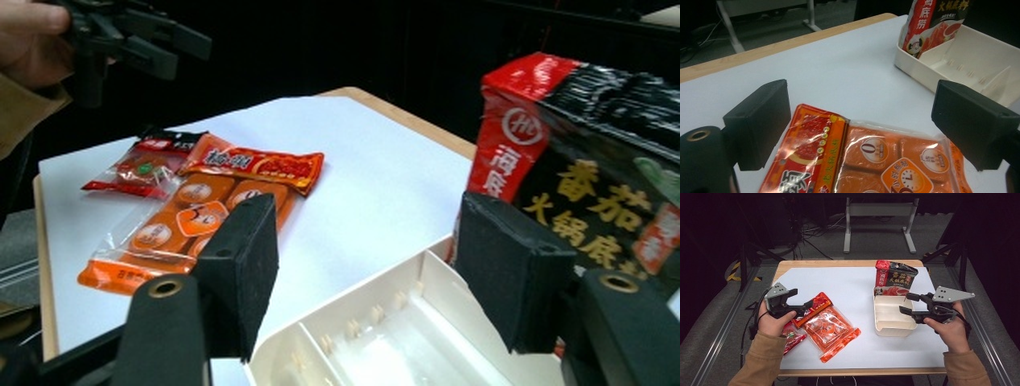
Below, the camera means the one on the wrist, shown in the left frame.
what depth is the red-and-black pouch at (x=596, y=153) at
17.6 centimetres

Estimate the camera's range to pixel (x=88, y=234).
38.2 centimetres

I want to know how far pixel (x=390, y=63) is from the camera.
152.5 centimetres

